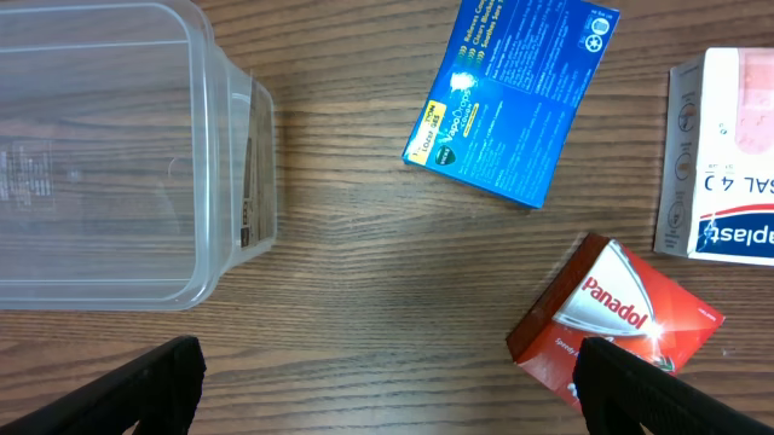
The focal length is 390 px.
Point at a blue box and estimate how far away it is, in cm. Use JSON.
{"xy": [527, 44], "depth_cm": 21.0}
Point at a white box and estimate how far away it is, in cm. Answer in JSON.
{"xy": [716, 215], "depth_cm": 19.4}
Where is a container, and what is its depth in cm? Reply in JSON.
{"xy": [138, 191], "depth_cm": 27.4}
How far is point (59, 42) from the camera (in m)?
0.194
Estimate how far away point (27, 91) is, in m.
0.280
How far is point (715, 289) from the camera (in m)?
0.231
